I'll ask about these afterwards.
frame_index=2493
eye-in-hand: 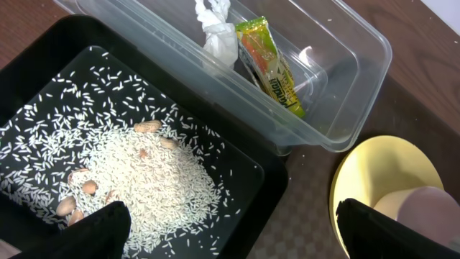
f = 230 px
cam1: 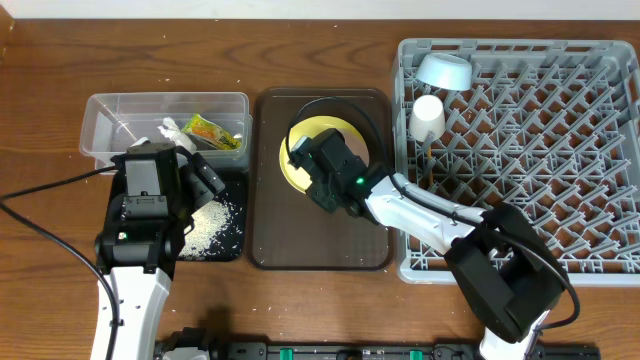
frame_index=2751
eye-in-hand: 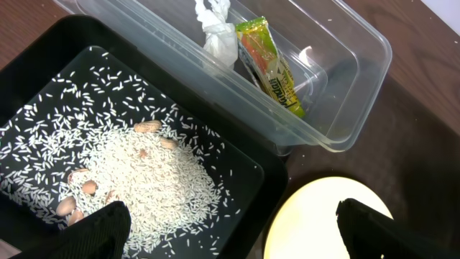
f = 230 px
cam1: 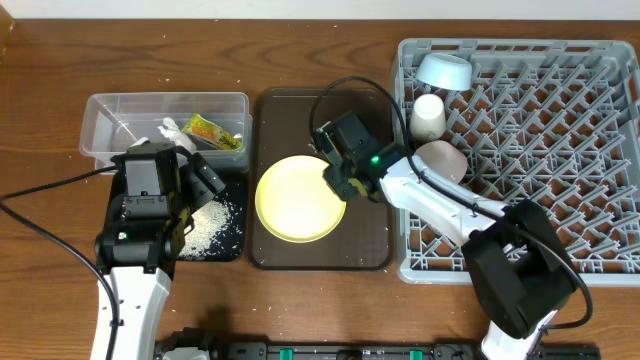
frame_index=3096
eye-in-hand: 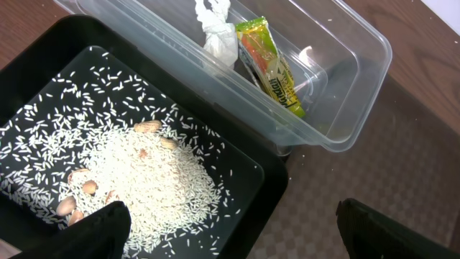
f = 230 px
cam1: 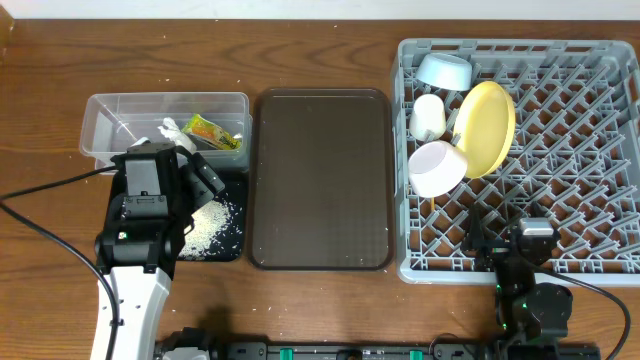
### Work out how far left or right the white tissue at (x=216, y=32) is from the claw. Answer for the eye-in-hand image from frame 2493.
1.5 centimeters to the left.

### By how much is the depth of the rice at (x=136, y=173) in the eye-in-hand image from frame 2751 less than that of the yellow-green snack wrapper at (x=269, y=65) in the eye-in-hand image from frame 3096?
3.8 centimeters.

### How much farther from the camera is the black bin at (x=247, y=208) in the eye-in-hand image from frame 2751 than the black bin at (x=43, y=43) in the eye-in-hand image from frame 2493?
5.7 centimeters.

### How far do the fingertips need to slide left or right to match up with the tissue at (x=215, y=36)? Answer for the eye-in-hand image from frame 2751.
1.7 centimeters to the left.

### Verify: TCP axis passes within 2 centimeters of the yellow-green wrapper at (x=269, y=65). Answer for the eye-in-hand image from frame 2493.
No.

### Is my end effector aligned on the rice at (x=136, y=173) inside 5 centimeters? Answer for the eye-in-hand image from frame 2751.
No.

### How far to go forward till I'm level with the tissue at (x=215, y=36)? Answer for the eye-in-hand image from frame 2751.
20.2 centimeters.

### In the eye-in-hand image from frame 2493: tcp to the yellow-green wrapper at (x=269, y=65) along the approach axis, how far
21.3 centimeters.

